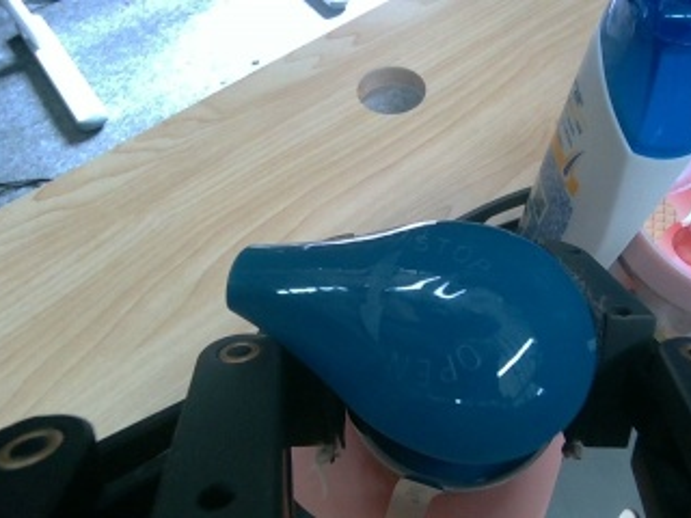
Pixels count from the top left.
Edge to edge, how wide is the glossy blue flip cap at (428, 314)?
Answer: The glossy blue flip cap at (428, 314): about 4.4 centimeters.
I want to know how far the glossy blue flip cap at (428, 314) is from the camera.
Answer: Around 6.9 centimeters.
